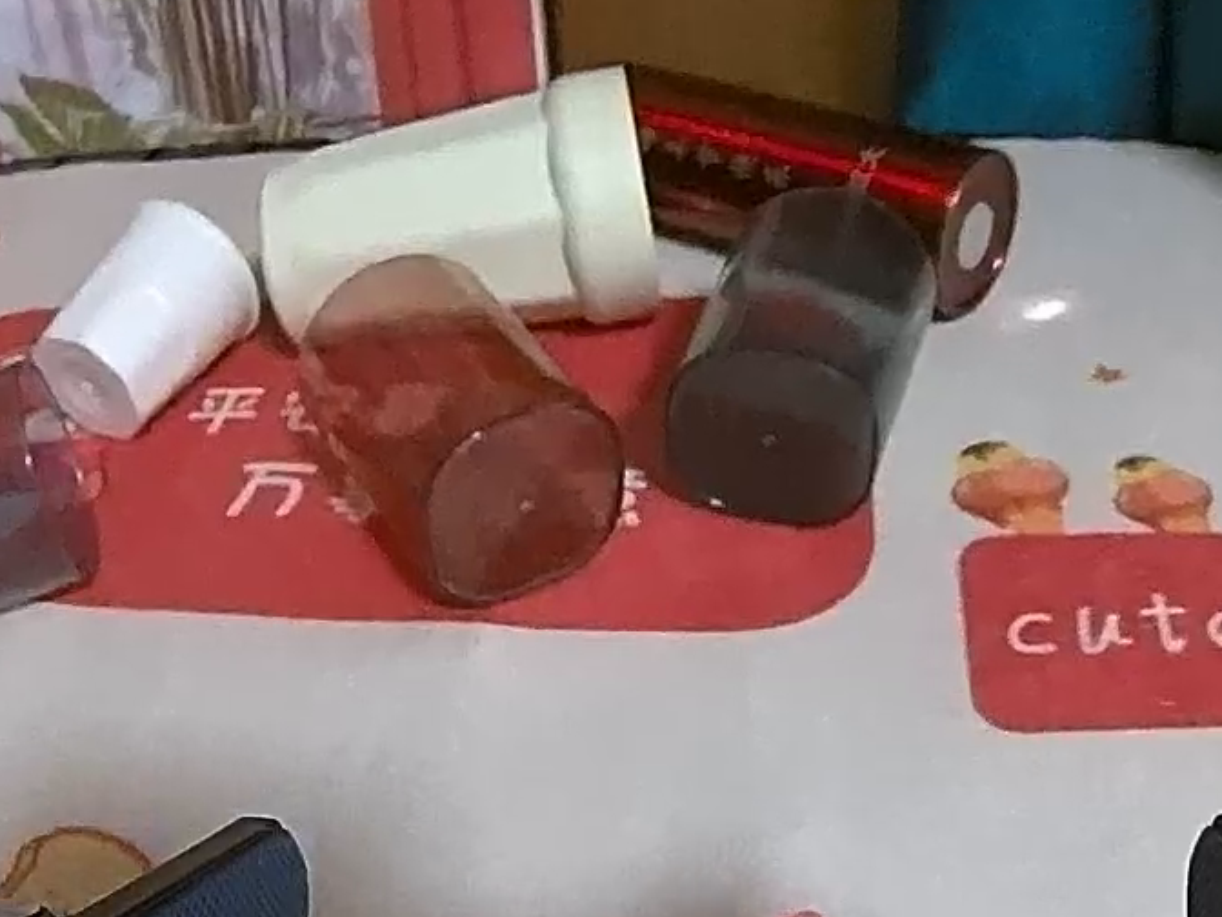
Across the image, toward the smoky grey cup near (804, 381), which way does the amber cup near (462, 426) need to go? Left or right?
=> right
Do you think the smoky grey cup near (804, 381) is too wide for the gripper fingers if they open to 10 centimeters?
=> no
